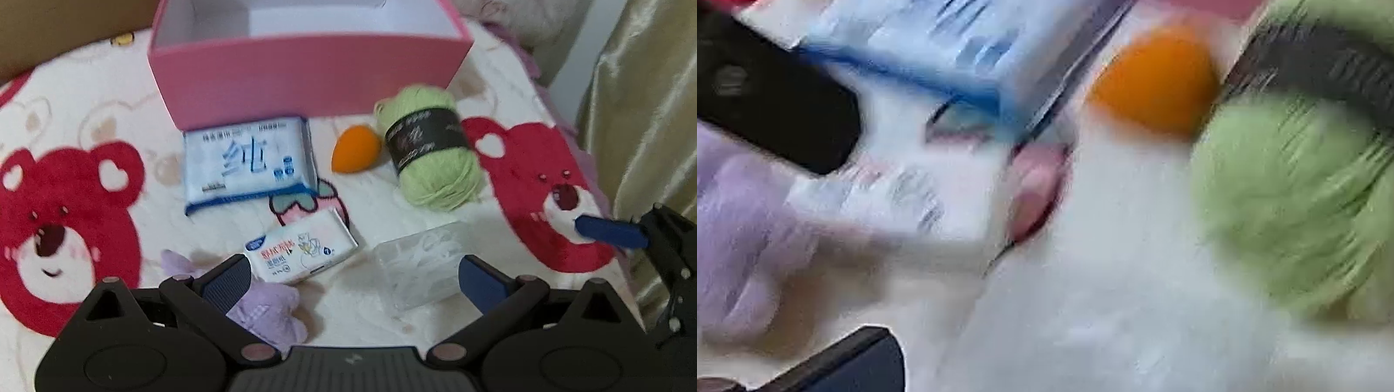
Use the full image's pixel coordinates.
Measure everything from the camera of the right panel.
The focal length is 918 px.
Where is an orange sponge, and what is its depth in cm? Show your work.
Position in the image: (1156, 85)
Edge pixels: (1127, 134), (1195, 24)
Span in pixels = sqrt((1195 - 1127)^2 + (134 - 24)^2) = 129 px
True span: about 4.9 cm
Depth = focal length * true span / span in pixels = 918 * 4.9 / 129 = 34.9 cm
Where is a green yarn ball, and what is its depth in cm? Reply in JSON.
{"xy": [1319, 164], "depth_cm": 26.5}
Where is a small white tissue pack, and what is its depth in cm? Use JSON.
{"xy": [921, 200], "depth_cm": 29.8}
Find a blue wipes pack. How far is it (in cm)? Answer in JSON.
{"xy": [971, 23], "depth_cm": 36.0}
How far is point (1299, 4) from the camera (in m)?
0.305
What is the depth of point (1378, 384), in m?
0.270
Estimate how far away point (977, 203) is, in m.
0.299
